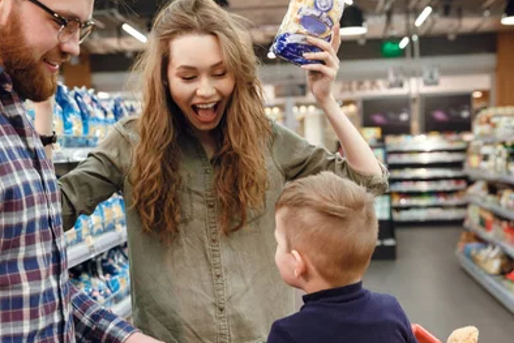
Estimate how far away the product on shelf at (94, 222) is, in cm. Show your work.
Opposite edges: (65, 232), (125, 215)
Actual size: about 30.1 cm
Size in pixels = sqrt((125 - 65)^2 + (232 - 215)^2) = 62 px
Focal length: about 700 px
Distance from the camera = focal length * actual size / size in pixels = 700 * 30.1 / 62 = 339.8 cm
